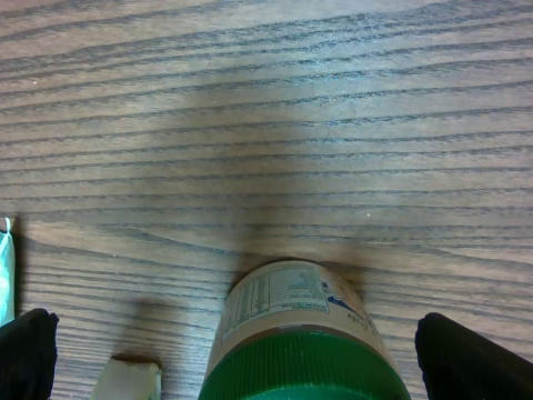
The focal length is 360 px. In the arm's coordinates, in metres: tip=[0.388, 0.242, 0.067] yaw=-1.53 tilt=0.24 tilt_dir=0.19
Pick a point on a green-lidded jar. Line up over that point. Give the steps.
Green-lidded jar: pixel (299, 349)
Where the gripper would land: (252, 244)
Offset right in the picture: about 0.015 m
Offset up in the picture: about -0.007 m
Picture right, in the arm's axes = (cos(yaw), sin(yaw)) = (cos(-1.53), sin(-1.53)) = (0.041, -0.999)
Picture up, in the arm's axes = (-sin(yaw), cos(yaw)) = (0.999, 0.041)
Move = offset right * picture right + offset up * picture up = 0.015 * (0.041, -0.999) + (-0.007) * (0.999, 0.041) = (-0.006, -0.015) m
New position = tip + move = (0.388, 0.242) + (-0.006, -0.015) = (0.382, 0.227) m
Length of the move = sqrt((-0.006)^2 + (-0.015)^2) = 0.016 m
Lined up before the move (within 0.02 m)? 0.016 < 0.02, so yes
